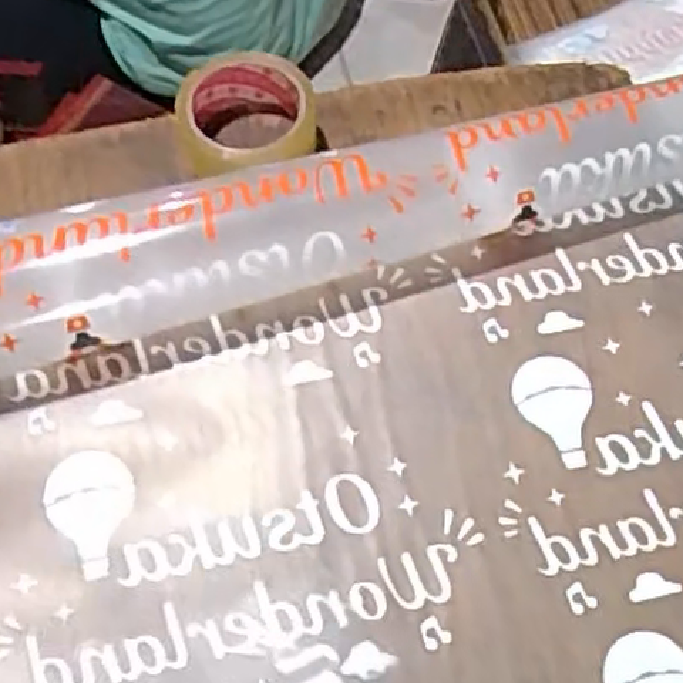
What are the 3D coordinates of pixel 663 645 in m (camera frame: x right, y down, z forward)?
(0.184, 0.174, 0.582)

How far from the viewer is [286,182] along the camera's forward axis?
2.113ft

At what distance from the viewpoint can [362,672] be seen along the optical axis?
578 millimetres

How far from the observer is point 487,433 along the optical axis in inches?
25.34

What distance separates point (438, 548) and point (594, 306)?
19.9 centimetres

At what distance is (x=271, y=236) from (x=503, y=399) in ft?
0.597

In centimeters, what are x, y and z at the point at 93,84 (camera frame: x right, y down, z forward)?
(-37.2, -38.6, 153.9)

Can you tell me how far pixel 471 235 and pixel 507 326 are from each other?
0.067 m

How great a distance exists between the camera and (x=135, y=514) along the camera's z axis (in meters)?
0.621

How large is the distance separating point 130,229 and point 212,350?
0.311ft

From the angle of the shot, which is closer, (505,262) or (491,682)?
(491,682)

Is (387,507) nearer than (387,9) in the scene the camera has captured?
Yes

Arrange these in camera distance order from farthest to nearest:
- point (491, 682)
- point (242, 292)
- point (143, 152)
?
1. point (143, 152)
2. point (242, 292)
3. point (491, 682)

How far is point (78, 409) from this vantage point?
2.156 feet

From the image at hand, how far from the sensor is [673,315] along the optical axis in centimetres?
68.3

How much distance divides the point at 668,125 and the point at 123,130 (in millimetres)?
389

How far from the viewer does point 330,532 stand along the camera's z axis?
61.7 centimetres

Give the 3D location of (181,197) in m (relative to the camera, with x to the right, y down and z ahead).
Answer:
(-0.101, -0.091, 0.648)

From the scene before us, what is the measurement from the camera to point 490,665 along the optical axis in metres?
0.582

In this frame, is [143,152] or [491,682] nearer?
[491,682]

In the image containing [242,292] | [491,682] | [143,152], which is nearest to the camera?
[491,682]

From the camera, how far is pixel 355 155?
25.93 inches

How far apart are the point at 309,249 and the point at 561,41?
49.5cm
